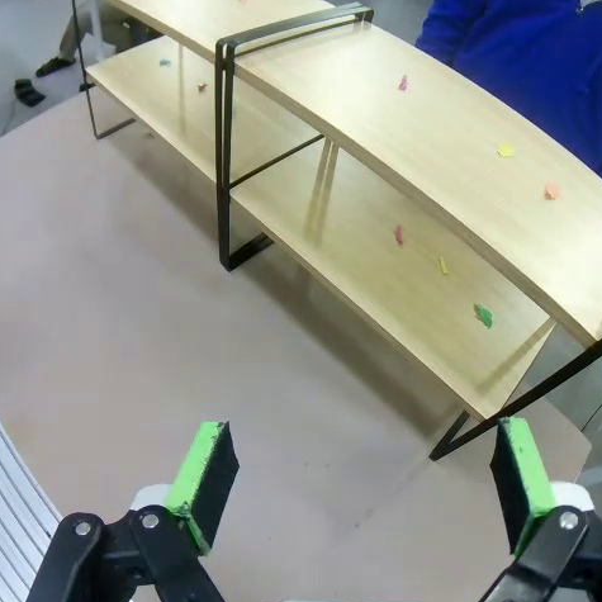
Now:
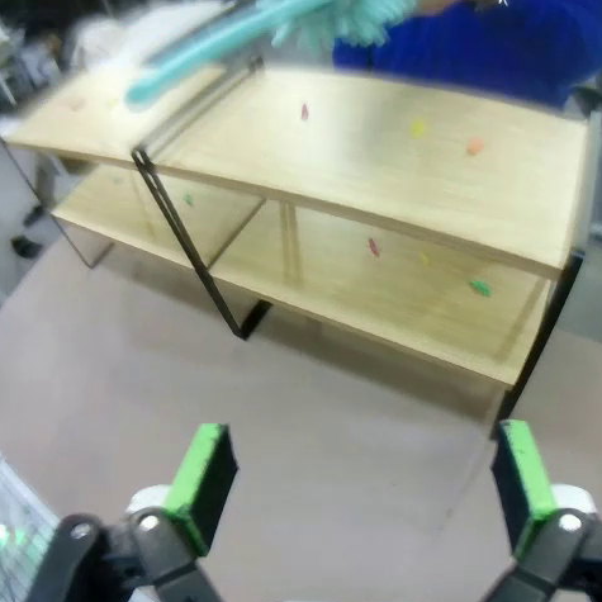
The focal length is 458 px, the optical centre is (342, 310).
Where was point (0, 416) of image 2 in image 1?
out of view
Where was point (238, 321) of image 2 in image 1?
[231, 250]
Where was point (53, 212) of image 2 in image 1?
[87, 69]
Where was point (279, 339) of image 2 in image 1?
[263, 283]
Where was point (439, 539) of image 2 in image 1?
[351, 534]
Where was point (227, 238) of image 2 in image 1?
[258, 167]
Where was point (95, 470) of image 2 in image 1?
[30, 345]
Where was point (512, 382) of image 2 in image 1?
[486, 416]
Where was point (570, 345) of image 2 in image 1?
hidden
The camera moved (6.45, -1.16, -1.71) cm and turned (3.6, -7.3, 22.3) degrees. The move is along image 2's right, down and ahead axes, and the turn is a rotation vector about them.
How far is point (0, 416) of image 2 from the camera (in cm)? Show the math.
Same point in image 1: out of view, so can't triangulate
Estimated depth: about 67.2 cm
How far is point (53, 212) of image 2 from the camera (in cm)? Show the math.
Same point in image 1: (87, 69)
Lens distortion: too large to triangulate
Estimated depth: about 71.7 cm
